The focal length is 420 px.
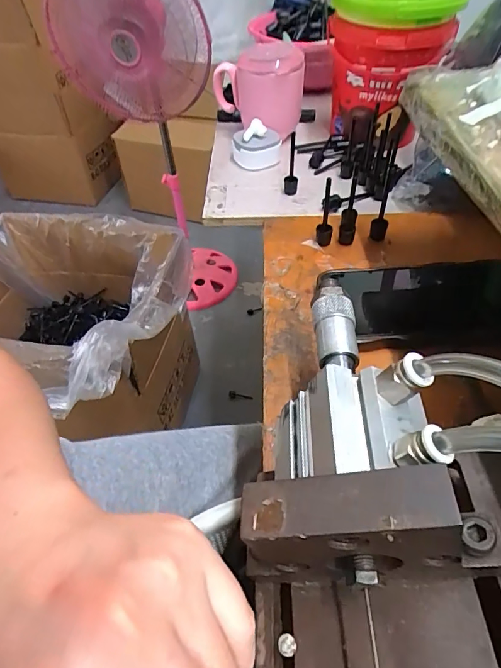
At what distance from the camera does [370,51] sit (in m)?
0.43

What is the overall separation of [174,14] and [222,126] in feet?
1.54

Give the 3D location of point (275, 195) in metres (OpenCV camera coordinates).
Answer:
(0.027, -0.152, 0.463)

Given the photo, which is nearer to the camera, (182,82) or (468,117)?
(468,117)

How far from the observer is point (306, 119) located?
579 millimetres

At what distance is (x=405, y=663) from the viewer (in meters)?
0.16

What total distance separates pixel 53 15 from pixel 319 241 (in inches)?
36.33

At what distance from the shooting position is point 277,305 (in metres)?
0.34

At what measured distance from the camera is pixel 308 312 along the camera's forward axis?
0.34 metres

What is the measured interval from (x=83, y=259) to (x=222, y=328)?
18.68 inches

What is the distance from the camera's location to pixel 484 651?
156mm

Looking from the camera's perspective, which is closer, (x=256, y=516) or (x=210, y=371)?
(x=256, y=516)

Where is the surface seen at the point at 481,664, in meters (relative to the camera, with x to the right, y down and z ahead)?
(0.085, 0.121, 0.154)

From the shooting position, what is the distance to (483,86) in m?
0.25

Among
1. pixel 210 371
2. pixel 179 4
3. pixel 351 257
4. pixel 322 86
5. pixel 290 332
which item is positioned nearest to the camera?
pixel 290 332

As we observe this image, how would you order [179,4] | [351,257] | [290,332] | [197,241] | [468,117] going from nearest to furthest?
[468,117] < [290,332] < [351,257] < [179,4] < [197,241]

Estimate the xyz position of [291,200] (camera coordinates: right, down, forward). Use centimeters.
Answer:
(4.4, -14.3, 45.1)

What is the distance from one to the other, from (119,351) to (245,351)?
0.59 m

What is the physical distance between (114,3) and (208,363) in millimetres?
846

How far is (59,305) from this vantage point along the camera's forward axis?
3.506ft

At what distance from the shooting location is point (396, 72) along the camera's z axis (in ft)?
1.43

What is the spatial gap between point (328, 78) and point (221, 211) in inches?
12.20

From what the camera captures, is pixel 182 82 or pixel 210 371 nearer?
pixel 182 82
